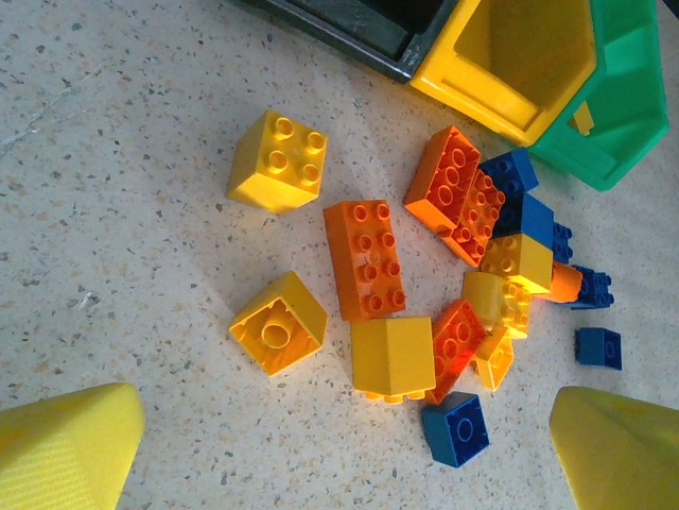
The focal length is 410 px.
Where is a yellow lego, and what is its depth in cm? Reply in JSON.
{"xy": [393, 356], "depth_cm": 20.6}
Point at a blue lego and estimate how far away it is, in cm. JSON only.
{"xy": [456, 428], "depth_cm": 23.8}
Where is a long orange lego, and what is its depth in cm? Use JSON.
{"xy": [366, 258], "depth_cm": 22.3}
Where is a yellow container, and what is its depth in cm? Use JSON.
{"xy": [509, 58], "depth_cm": 32.8}
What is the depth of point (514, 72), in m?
0.32
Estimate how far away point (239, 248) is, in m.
0.20
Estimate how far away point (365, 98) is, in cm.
26.5
